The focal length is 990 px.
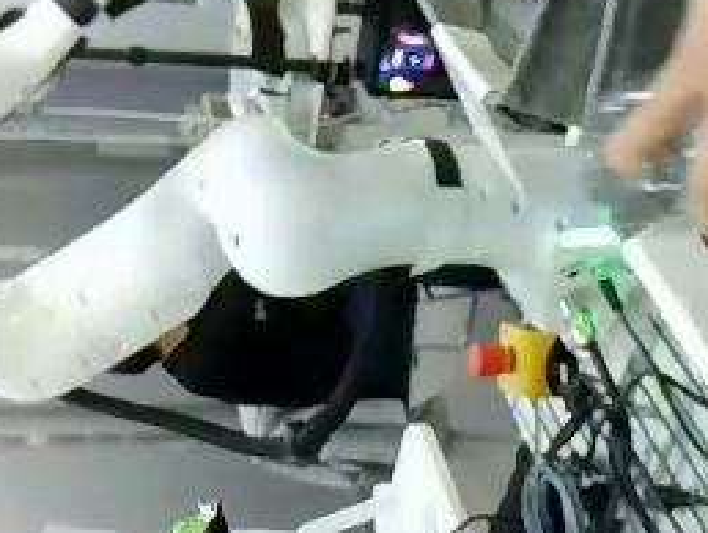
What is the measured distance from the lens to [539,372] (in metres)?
1.04

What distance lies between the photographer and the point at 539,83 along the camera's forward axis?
0.59m

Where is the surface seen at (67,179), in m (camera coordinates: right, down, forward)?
(-1.436, -0.430, 4.868)

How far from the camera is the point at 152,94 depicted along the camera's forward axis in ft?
18.83

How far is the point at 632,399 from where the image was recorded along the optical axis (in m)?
0.91

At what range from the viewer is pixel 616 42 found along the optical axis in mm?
527

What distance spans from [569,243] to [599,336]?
0.11 meters

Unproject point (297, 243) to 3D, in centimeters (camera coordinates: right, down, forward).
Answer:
(-4.8, -2.0, 84.3)

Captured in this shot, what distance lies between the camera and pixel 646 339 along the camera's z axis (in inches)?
34.64

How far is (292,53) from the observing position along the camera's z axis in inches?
81.42

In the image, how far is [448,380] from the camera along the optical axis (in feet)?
4.35

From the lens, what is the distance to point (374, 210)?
0.86m

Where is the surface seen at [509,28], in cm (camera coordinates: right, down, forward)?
(12.3, -19.3, 79.3)

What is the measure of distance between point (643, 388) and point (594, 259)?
129 millimetres
